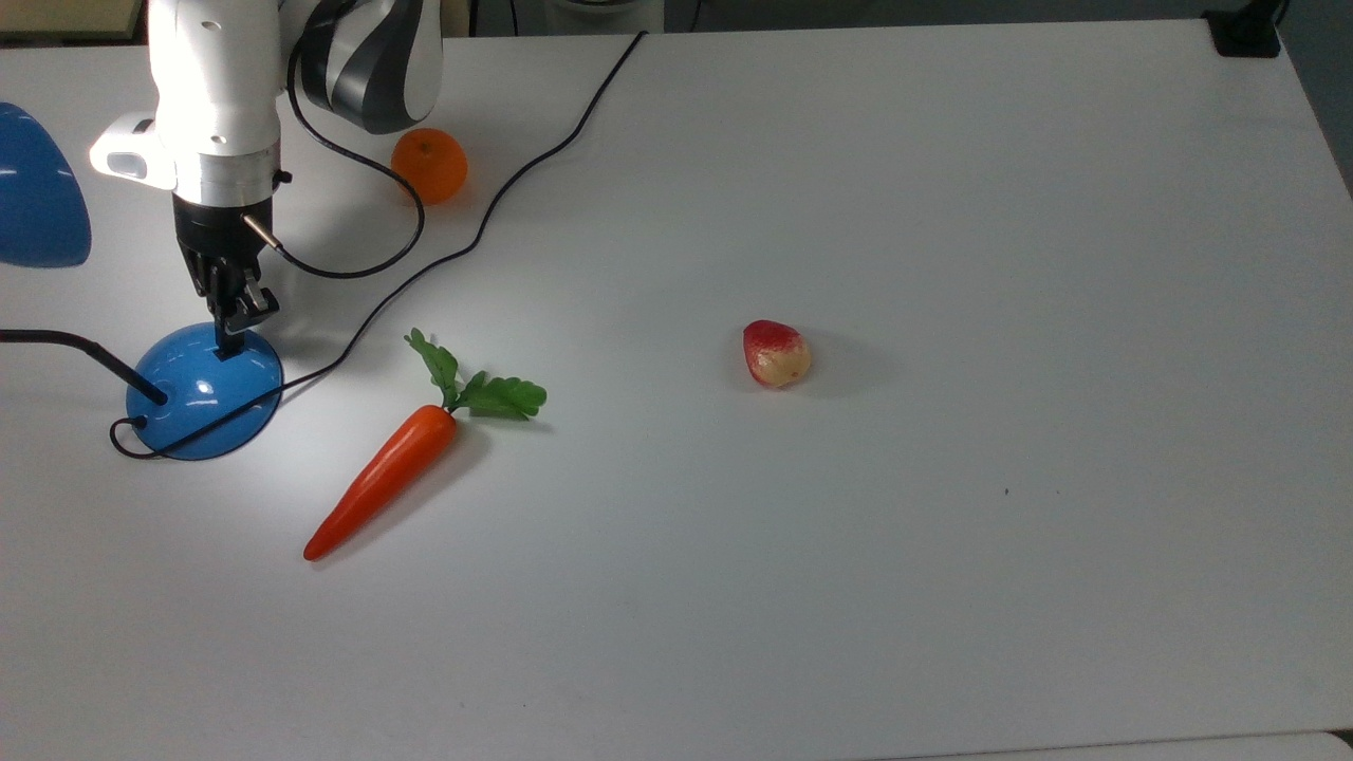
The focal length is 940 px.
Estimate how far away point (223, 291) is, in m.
0.810
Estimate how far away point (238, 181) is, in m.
0.723
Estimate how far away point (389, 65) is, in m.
0.717
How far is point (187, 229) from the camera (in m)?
0.755
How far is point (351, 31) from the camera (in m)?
0.714
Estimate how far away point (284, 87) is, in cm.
75.4
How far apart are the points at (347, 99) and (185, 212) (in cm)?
15.8
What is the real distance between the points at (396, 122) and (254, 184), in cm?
12.0
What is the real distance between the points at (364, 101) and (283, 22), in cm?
8.1
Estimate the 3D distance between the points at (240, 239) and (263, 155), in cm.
8.0
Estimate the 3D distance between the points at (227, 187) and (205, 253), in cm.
7.3
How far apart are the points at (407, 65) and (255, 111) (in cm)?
11.7
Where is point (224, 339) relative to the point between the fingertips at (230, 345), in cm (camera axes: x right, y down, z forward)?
0.3, -0.4, -1.9
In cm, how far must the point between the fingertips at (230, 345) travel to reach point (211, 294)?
6.5
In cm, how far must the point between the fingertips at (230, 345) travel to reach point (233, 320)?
6.5
